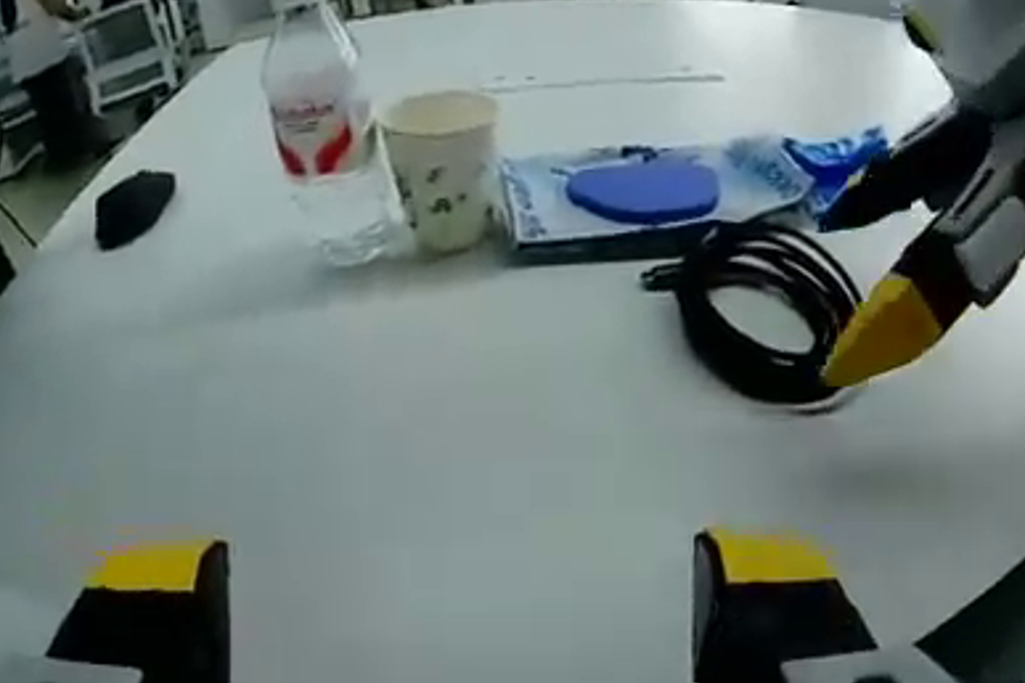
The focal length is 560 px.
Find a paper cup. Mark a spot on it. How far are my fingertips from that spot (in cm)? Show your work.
Where the fingertips would meet: at (451, 512), depth ≈ 12.4 cm
Paper cup: at (440, 154), depth ≈ 28.4 cm
Forward = object depth − fingertip depth = 28.4 − 12.4 = 16.0 cm
Right of the fingertips ≈ -0.8 cm
Down from the fingertips ≈ -12.5 cm
Total distance = √(forward² + right² + down²) = √(16.0² + (-0.8)² + (-12.5)²) = 20.3 cm
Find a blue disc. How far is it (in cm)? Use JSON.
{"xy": [642, 194], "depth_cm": 34.1}
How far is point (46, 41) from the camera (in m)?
2.08
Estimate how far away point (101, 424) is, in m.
0.24
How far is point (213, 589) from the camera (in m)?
0.09
